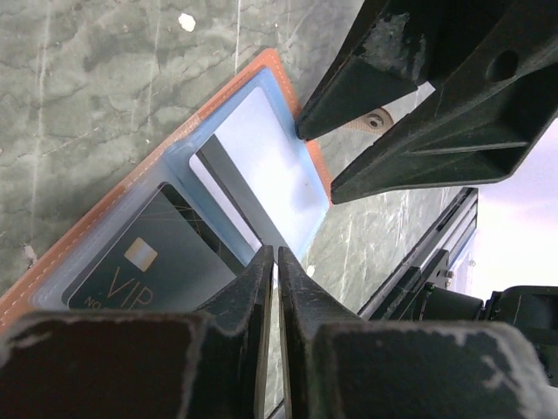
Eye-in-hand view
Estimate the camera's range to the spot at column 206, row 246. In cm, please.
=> 14.6
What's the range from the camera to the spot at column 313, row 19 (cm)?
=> 19.6
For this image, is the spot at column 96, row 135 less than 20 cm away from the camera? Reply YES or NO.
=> YES.
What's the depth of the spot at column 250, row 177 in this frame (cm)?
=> 15.9
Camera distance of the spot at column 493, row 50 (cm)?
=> 10.5
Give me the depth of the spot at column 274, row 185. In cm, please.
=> 17.3
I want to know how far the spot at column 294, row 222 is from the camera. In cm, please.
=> 19.0
